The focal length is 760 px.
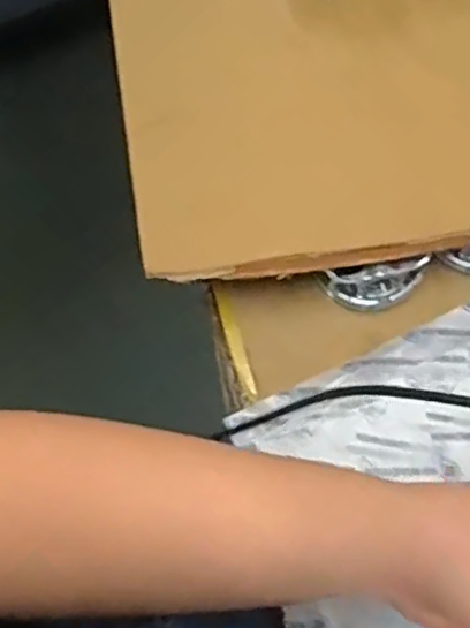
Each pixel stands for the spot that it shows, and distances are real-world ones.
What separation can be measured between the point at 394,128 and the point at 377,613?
34.9cm

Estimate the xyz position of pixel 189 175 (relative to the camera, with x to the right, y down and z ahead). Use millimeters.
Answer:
(-30, -97, 532)

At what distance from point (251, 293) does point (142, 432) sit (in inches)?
8.93

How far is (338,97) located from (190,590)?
15.28 inches

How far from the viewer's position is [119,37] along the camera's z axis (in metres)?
0.538

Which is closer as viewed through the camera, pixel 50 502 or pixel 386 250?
pixel 50 502

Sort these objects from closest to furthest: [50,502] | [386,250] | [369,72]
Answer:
[50,502] → [386,250] → [369,72]

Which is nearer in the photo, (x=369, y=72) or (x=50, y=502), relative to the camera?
(x=50, y=502)

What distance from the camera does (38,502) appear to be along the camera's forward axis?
12.49 inches

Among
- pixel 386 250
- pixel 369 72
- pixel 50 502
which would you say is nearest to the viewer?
pixel 50 502

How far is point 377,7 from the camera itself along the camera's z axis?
0.555 metres

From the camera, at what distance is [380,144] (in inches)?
22.71

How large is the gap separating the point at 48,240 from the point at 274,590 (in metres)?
1.206

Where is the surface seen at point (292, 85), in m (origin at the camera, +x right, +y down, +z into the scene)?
(0.044, -0.172, 0.560)

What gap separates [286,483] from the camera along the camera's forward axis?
12.12 inches

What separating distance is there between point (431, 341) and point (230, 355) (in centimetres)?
13.7

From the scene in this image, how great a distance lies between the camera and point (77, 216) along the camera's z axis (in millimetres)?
1432

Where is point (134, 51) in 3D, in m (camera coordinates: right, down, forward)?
(-0.069, -0.185, 0.535)

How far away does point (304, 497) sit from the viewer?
0.994 ft

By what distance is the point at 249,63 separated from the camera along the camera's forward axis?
55.0cm

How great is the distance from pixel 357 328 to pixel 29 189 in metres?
1.041

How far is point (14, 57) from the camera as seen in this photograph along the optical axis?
1.510 meters
